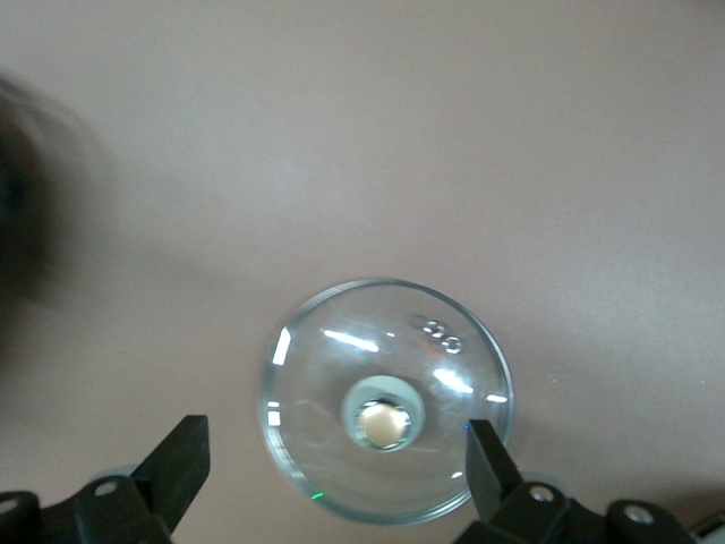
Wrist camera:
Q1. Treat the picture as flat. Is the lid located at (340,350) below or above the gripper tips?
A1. above

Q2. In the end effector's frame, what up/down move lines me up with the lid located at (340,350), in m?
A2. down: 0.032 m

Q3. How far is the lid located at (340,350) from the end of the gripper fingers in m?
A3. 0.261 m

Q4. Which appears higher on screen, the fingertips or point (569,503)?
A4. the fingertips

